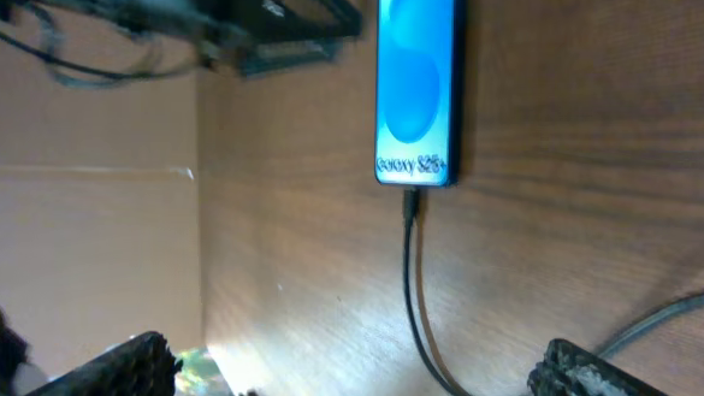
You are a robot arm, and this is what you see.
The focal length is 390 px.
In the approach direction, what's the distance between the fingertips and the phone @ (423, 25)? About 18.5 cm.
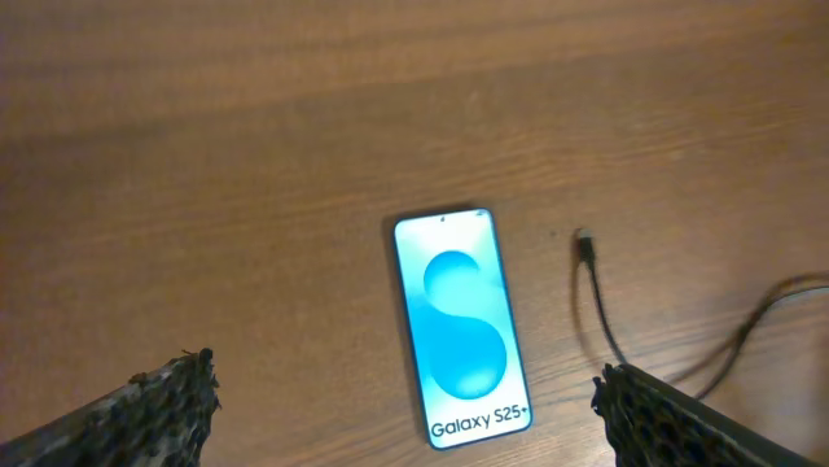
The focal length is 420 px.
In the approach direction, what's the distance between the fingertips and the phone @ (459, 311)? About 17.2 cm.
